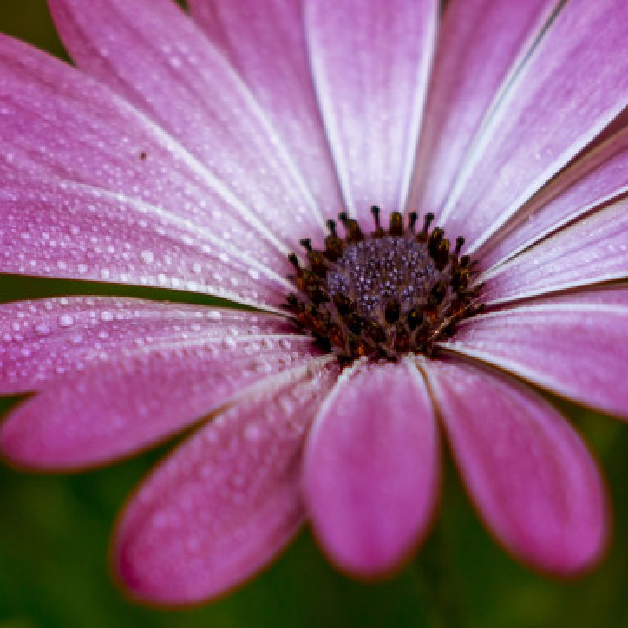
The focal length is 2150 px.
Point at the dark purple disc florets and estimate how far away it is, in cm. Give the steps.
Position in the image: (382, 287)
Edges: (285, 300), (472, 278)
Apparent span = √((472 - 285)² + (300 - 278)²) = 188 px
Real span ≈ 1.2 cm
Depth = focal length × real span / apparent span = 2150 × 1.2 / 188 = 13.7 cm
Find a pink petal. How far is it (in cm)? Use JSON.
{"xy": [63, 240], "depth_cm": 12.3}
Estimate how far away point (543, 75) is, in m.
0.132
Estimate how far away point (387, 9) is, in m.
0.137
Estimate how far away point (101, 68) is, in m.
0.131
